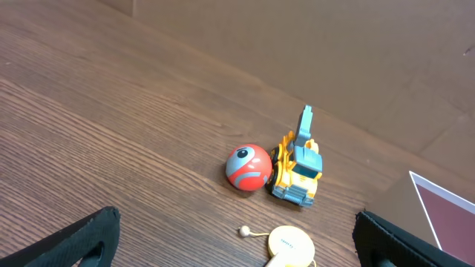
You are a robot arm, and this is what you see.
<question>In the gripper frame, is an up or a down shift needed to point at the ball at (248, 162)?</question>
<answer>down</answer>
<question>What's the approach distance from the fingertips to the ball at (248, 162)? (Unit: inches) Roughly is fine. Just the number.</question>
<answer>7</answer>
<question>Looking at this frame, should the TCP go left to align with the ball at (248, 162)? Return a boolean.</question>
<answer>false</answer>
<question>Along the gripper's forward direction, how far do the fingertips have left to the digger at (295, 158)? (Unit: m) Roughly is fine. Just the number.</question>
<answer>0.19</answer>
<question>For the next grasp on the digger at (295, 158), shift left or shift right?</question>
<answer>right</answer>
